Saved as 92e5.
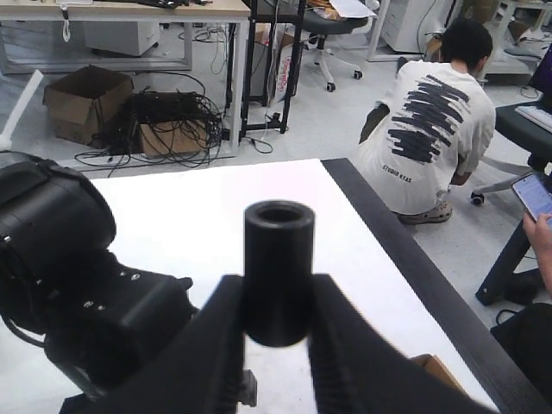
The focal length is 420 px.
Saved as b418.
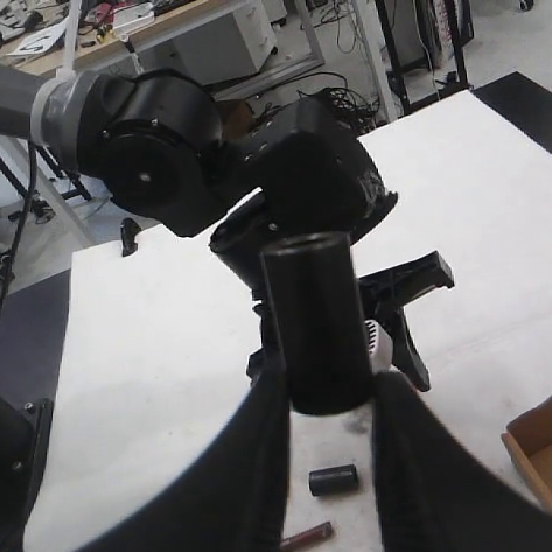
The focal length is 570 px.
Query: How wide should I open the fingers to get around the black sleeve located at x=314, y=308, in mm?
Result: 17
